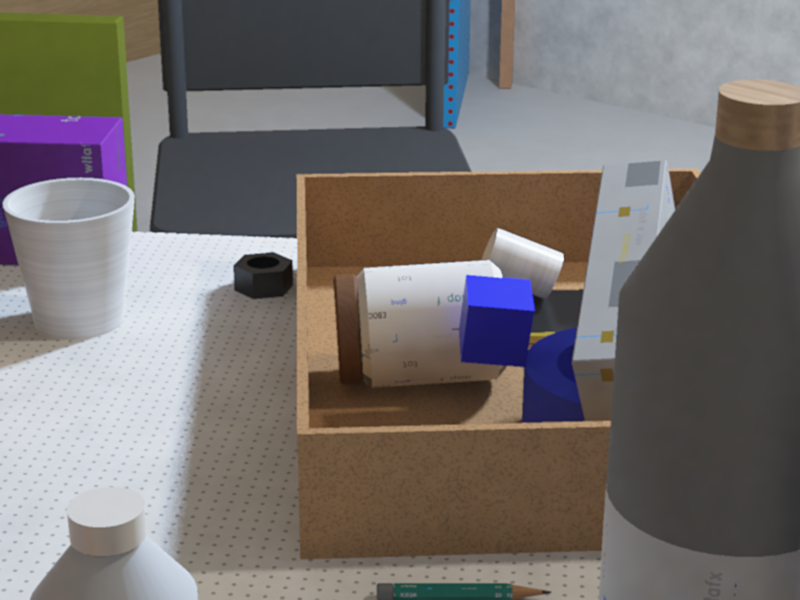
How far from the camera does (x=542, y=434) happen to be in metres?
0.812

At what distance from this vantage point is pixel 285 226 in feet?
6.557

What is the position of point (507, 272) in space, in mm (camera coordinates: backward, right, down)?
(-1100, 75, -19)

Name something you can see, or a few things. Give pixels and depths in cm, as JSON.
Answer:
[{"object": "pencil", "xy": [454, 591], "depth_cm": 79.5}, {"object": "jar", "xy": [405, 325], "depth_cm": 96.6}]

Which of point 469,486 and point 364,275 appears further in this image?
point 364,275

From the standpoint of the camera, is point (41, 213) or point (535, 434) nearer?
point (535, 434)

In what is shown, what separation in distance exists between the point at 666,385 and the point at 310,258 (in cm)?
66.9

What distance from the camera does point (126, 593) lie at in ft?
1.994

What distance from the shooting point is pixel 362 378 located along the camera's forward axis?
99.0cm

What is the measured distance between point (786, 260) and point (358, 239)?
2.226 feet

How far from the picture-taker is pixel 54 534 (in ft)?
2.804

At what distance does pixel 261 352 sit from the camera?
41.87 inches

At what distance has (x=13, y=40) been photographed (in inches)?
115.70

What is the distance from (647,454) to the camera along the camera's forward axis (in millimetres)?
559

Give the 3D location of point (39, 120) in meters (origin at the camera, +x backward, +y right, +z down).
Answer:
(-1.209, -0.275, -0.137)

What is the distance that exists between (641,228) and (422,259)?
30.6 cm

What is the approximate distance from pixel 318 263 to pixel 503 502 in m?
0.406

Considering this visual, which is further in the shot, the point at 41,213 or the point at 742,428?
the point at 41,213
